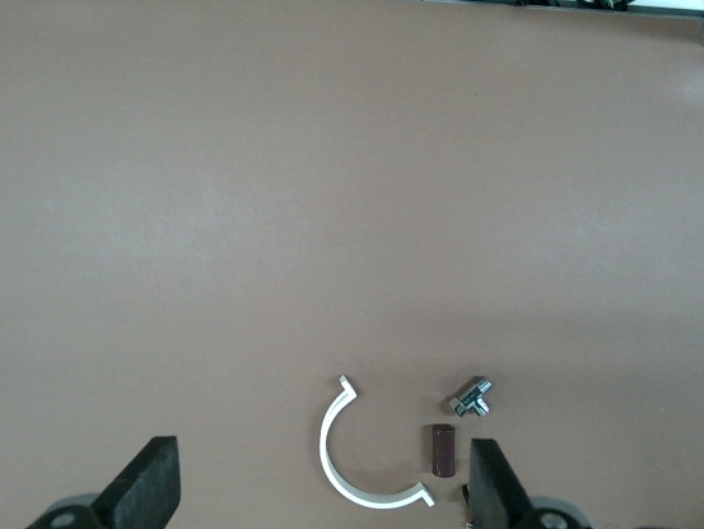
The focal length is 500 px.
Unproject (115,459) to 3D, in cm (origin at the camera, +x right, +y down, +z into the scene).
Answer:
(-30.5, 25.1, 62.5)

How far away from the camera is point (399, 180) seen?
639 millimetres

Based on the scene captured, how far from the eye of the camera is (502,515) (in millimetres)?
114

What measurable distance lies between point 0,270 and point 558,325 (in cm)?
72.1

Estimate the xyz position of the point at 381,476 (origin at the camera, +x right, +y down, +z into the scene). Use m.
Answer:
(0.038, 0.277, 0.636)

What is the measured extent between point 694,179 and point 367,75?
456mm

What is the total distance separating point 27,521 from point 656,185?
93.0cm

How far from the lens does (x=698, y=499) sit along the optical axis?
25.70 inches

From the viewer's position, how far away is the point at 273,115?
2.080 feet

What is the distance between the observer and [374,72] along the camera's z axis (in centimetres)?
63.9

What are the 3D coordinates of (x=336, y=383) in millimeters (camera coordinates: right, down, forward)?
(-20, 154, 635)

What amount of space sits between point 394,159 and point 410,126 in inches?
1.88

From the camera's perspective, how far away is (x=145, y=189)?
62.8cm

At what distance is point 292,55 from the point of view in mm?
635

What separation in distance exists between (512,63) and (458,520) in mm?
605

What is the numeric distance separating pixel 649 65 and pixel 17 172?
0.829 m

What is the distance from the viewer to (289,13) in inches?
25.02

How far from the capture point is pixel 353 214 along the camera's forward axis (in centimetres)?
63.7
